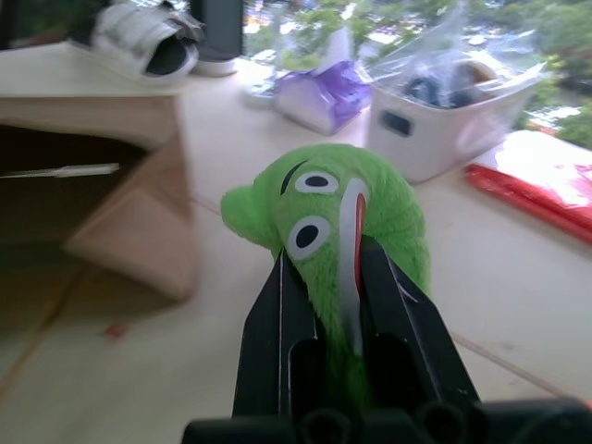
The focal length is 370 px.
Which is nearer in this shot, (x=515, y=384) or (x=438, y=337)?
(x=438, y=337)

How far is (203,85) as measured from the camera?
569 millimetres

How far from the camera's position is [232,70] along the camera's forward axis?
24.87 inches

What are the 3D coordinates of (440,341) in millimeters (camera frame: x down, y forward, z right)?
(20, 61, 25)

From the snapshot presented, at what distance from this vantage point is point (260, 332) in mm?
64

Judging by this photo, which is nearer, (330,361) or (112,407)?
(330,361)

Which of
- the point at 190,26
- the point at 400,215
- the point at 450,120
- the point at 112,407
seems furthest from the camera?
the point at 190,26

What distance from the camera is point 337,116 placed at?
1.606 ft

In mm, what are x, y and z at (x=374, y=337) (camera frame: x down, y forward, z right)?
(19, 61, 14)

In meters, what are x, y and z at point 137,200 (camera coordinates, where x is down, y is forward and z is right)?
(-0.013, 0.205, -0.087)

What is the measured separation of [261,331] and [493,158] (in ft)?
1.507

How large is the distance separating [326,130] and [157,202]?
0.311 metres

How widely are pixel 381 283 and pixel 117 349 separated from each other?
19.1cm

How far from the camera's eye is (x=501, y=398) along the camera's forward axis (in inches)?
8.53

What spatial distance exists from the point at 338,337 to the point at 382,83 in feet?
1.192

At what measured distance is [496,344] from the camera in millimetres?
247

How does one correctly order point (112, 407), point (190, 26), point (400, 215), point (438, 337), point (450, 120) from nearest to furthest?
point (438, 337) < point (400, 215) < point (112, 407) < point (450, 120) < point (190, 26)

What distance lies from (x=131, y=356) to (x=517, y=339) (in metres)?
0.251

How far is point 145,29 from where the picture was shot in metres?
0.522

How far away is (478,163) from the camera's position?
0.423 m

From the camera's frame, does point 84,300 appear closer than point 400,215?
No

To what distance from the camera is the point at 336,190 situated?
8.8 centimetres
